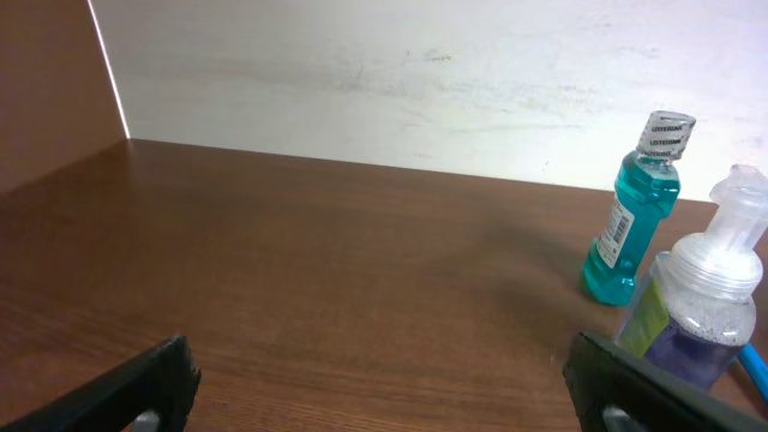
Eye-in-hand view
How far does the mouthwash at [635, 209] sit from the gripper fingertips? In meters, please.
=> 0.315 meters
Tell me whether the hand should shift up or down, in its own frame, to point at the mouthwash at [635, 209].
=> down
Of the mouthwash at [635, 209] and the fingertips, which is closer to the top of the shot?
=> the mouthwash at [635, 209]
